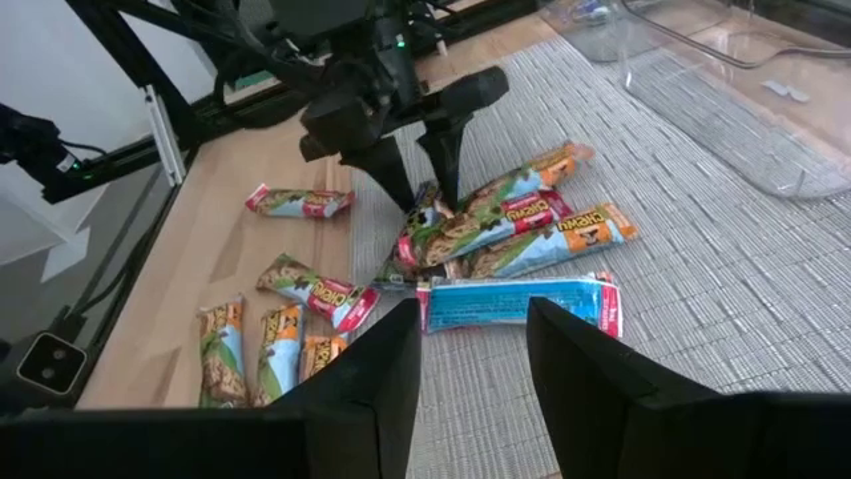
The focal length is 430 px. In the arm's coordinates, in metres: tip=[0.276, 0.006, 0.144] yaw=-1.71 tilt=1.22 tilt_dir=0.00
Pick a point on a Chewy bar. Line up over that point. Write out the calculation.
Chewy bar: at (341, 301)
Where the gripper would land: below the picture
Error right in the picture: about -0.132 m
Error up in the picture: about 0.142 m
Picture right, in the arm's axes = (cos(yaw), sin(yaw)) = (cos(-1.71), sin(-1.71)) = (-0.139, -0.990)
Picture up, in the arm's axes = (-sin(yaw), cos(yaw)) = (0.990, -0.139)
Move = error right * picture right + error up * picture up = -0.132 * (-0.139, -0.990) + 0.142 * (0.990, -0.139) = (0.159, 0.111) m
New position = tip + move = (0.276, 0.006) + (0.159, 0.111) = (0.435, 0.117) m
Distance to move = sqrt(0.159^2 + 0.111^2) = 0.194 m
Already lined up (within 0.02 m)? 0.194 >= 0.02, so no
